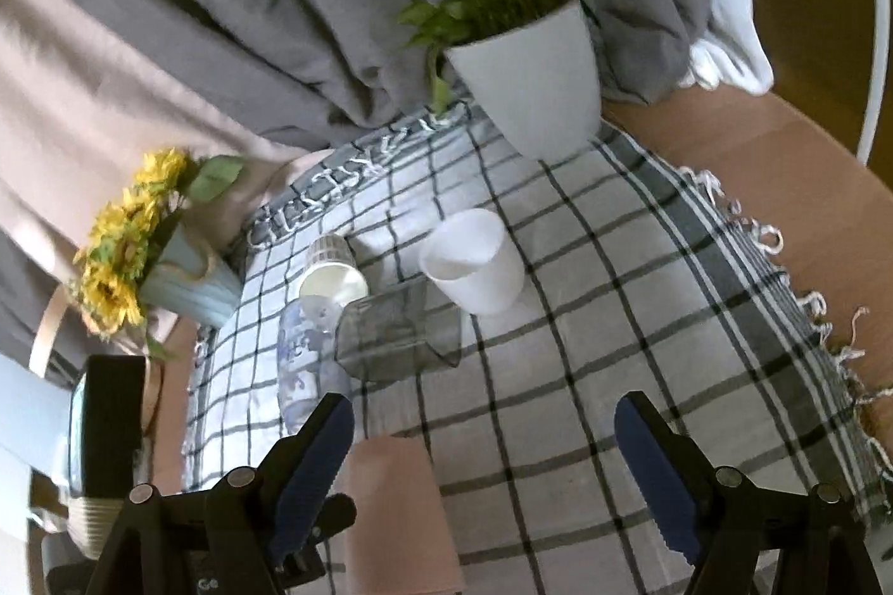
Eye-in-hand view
width (the white cup at (472, 258)) = 8.2 cm
depth reading for the white cup at (472, 258) = 28.1 cm
closest to lens, the paper cup at (401, 552) or the white plant pot at (532, 78) = the paper cup
